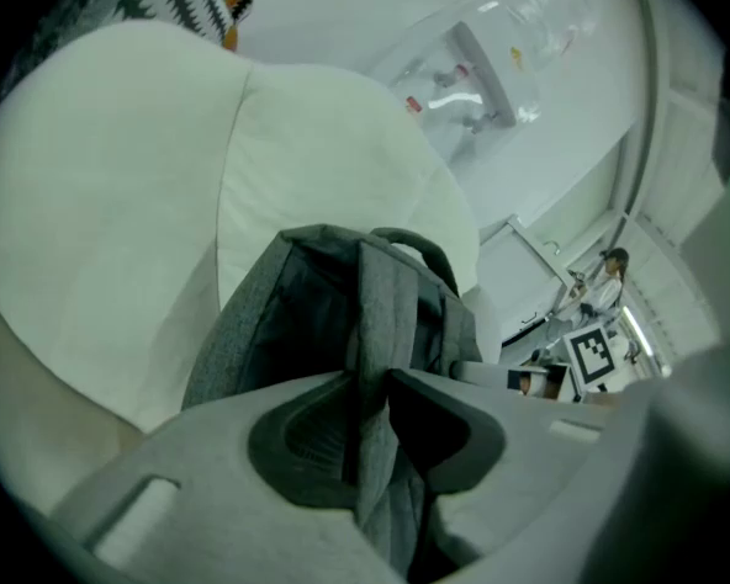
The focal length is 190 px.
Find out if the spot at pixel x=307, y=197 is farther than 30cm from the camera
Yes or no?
No.
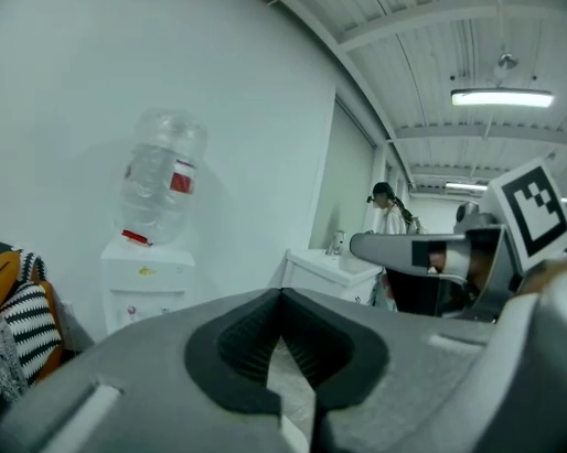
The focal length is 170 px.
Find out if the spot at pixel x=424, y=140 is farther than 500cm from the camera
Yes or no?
No.
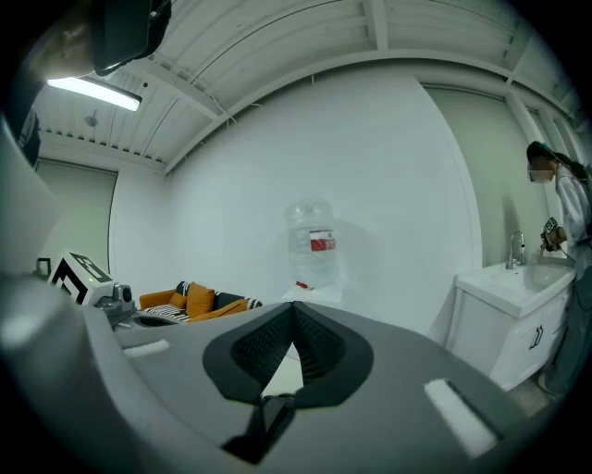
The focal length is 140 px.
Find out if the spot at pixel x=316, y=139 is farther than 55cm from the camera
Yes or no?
Yes.
